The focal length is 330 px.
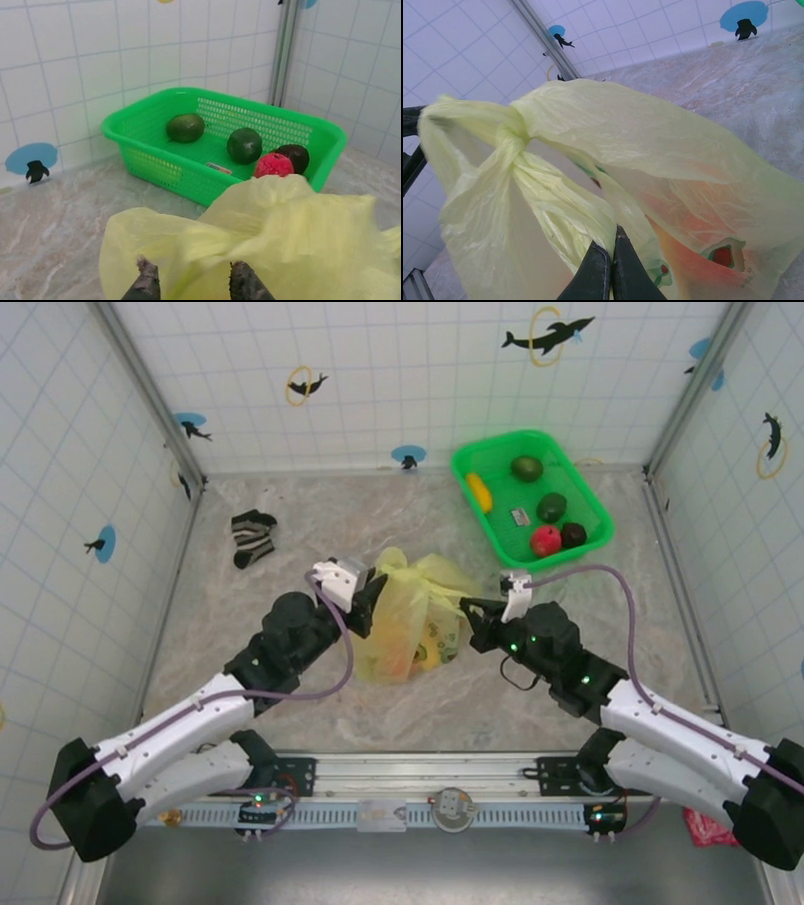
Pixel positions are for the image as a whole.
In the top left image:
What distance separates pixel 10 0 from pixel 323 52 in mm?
649

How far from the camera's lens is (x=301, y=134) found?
611mm

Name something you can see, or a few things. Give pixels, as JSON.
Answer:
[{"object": "bright green plastic mesh basket", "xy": [158, 167]}]

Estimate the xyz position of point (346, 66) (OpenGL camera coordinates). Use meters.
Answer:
(0.329, 0.188, -0.759)

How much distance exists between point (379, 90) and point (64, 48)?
632mm

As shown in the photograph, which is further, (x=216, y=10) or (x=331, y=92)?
(x=331, y=92)

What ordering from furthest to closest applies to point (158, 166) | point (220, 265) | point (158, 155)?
point (158, 166), point (158, 155), point (220, 265)

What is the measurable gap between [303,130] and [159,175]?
0.905 feet

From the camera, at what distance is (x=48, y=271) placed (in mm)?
405

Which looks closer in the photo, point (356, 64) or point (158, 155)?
point (158, 155)

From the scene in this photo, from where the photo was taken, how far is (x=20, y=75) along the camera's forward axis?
52.0cm

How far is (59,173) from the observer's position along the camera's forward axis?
0.626 m

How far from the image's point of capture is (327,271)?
0.137 m

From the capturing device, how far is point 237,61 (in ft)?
2.629

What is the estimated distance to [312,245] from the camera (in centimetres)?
14.5

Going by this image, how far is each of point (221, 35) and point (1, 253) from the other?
1.944ft

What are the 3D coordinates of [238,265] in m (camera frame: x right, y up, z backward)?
(0.010, -0.031, -0.087)

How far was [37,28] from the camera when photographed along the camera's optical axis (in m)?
0.509
